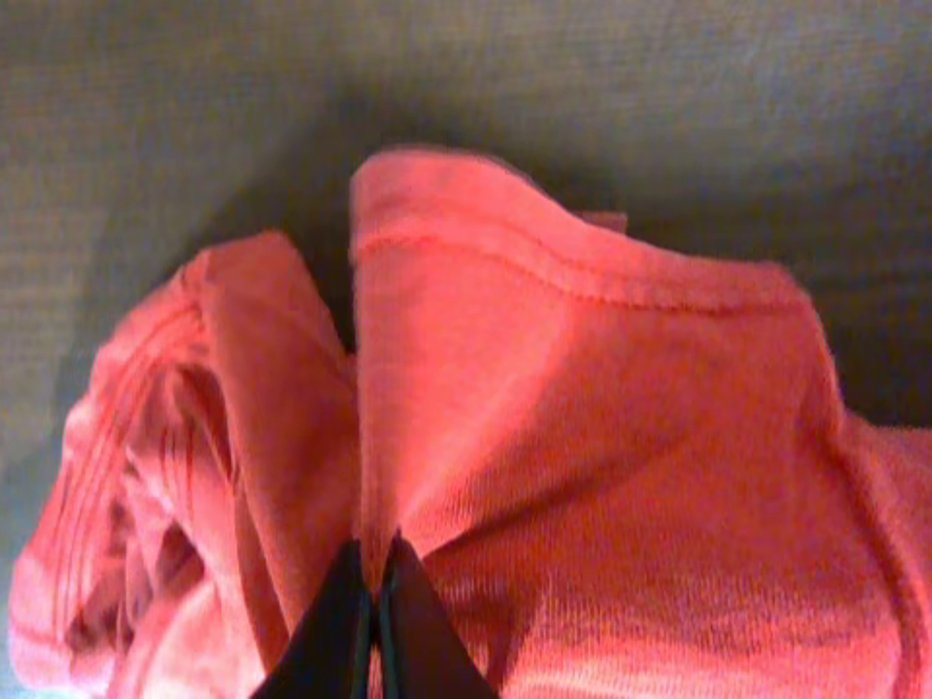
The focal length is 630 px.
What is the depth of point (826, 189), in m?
0.156
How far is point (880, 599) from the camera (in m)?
0.137
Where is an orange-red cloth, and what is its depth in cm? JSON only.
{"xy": [694, 540], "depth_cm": 14.4}
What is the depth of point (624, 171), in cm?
16.2
